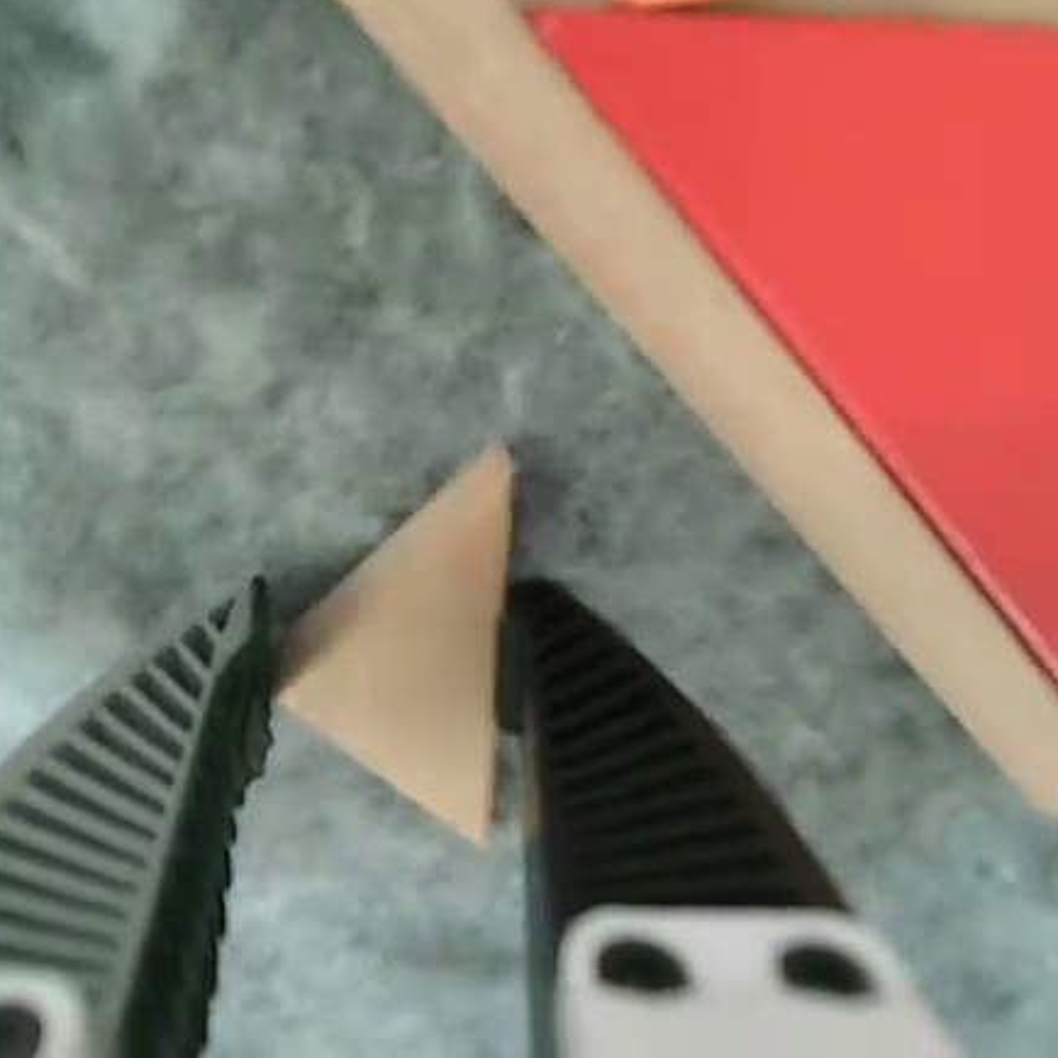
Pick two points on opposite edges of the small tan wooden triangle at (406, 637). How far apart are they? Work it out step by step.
Actual span: about 2.1 cm
Opposite edges: (293, 630), (495, 644)
Apparent span = sqrt((495 - 293)^2 + (644 - 630)^2) = 202 px
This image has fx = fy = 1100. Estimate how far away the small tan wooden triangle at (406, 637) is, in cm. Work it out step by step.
Depth = focal length * actual span / apparent span = 1100 * 2.1 / 202 = 11.4 cm
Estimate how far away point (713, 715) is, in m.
0.122
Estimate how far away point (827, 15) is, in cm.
8.7
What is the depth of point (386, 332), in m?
0.104
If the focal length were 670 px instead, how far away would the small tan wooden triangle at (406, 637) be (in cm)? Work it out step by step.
Depth = focal length * actual span / apparent span = 670 * 2.1 / 202 = 7.0 cm
